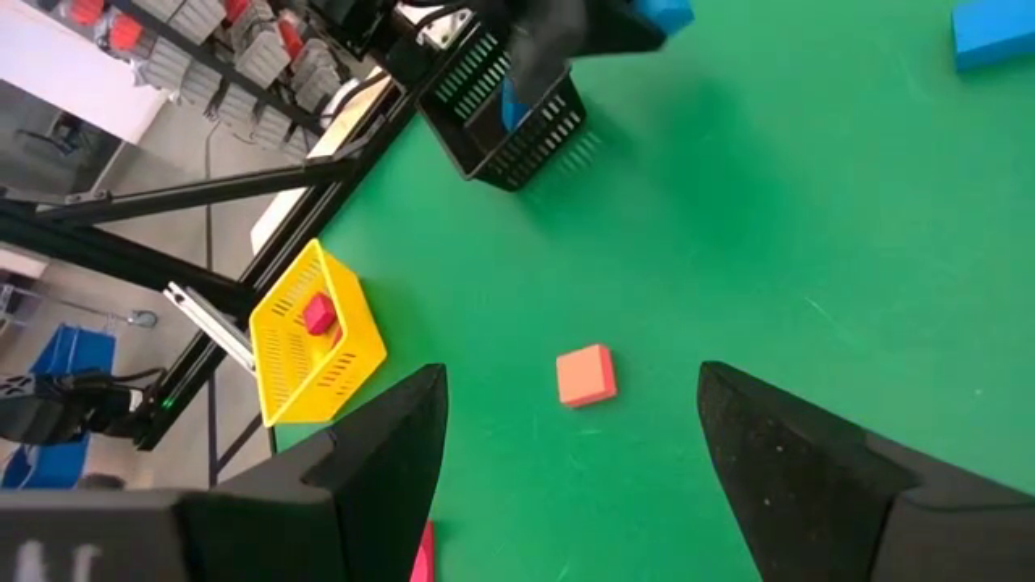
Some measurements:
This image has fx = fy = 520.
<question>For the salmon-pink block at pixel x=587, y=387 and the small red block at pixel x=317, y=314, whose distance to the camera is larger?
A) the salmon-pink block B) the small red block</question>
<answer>B) the small red block</answer>
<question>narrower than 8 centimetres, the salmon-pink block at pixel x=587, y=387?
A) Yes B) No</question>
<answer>A) Yes</answer>
